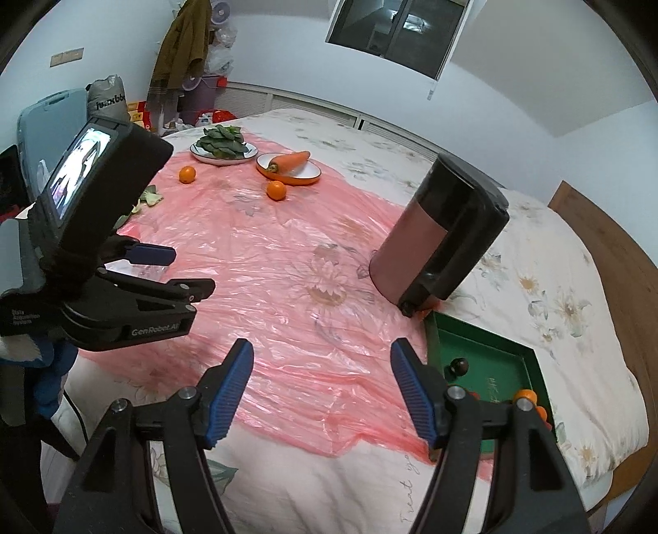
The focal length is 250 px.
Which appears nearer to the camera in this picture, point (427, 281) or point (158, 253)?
point (158, 253)

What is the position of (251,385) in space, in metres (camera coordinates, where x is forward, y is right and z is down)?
(0.217, -0.067, 0.104)

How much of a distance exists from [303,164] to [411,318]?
499mm

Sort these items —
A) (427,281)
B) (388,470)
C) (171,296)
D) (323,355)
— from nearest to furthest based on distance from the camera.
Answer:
1. (171,296)
2. (388,470)
3. (323,355)
4. (427,281)

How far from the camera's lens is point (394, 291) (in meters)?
0.397

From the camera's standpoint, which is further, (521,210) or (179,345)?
(521,210)

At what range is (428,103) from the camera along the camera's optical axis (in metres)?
1.490

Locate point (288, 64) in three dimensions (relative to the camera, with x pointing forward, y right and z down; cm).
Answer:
(152.8, -27.3, -173.8)

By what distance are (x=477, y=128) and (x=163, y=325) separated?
2.225 meters

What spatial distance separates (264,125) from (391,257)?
2.829 feet

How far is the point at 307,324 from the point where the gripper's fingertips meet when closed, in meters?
0.170

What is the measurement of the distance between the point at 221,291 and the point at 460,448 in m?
0.294

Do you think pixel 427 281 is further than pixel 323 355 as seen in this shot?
Yes

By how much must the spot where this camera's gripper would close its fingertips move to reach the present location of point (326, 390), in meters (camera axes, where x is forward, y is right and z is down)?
(0.106, 0.003, 0.079)

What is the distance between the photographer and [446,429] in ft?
0.198

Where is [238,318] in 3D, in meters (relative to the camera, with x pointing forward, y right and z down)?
(0.271, -0.094, 0.048)

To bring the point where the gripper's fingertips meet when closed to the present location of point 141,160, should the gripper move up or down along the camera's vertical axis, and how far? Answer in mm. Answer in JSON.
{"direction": "up", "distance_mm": 84}

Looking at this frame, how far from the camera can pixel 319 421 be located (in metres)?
0.212

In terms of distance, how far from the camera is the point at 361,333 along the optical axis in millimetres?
316

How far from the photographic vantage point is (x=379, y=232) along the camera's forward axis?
519mm

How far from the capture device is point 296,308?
31.1cm

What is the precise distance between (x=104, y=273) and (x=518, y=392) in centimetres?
51.6

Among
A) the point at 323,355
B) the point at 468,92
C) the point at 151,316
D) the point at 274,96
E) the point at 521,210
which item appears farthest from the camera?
the point at 274,96

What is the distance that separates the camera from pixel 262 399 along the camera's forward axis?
0.211m

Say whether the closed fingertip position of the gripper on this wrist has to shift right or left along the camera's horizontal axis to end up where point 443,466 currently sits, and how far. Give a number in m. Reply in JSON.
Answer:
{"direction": "right", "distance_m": 0.029}

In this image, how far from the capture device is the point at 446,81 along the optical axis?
4.322ft

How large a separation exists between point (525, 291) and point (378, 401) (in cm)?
63.5
